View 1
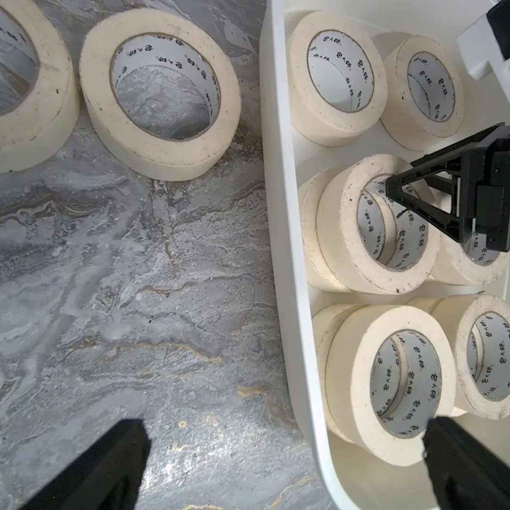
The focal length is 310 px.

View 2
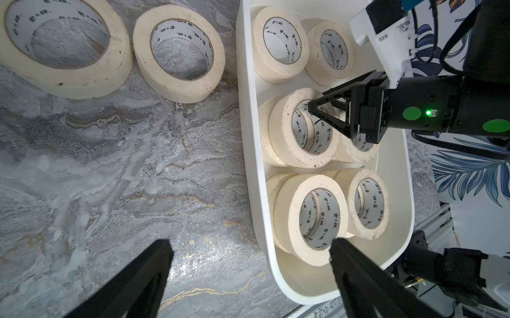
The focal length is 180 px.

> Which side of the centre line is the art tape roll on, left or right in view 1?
right
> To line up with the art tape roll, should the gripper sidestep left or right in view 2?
right
